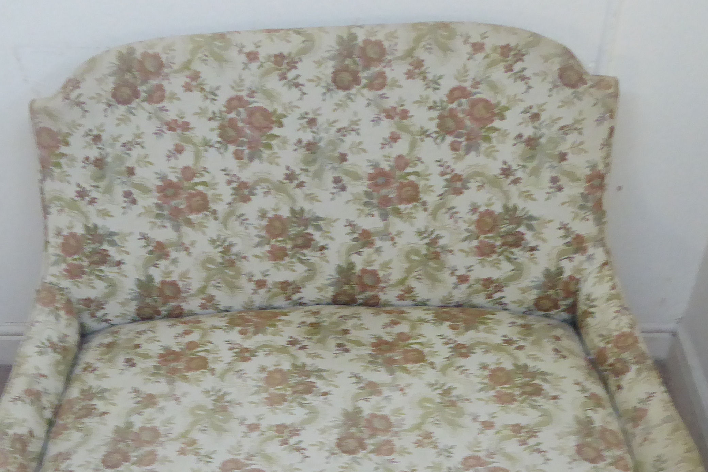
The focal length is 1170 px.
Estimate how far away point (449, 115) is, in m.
2.075
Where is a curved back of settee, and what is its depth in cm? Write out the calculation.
Pixel: (323, 173)
Edges: (45, 187), (605, 159)
Size in pixels = √((605 − 45)² + (187 − 159)²) = 561 px
Actual size ≈ 100.6 cm
Distance from the camera = focal length × actual size ÷ size in pixels = 1170 × 100.6 ÷ 561 = 209.8 cm
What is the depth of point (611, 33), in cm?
211.6
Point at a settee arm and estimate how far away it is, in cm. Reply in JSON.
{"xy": [645, 421], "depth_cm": 197.0}
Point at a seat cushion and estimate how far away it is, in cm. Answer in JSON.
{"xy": [334, 465], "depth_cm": 195.1}
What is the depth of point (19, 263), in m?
2.505
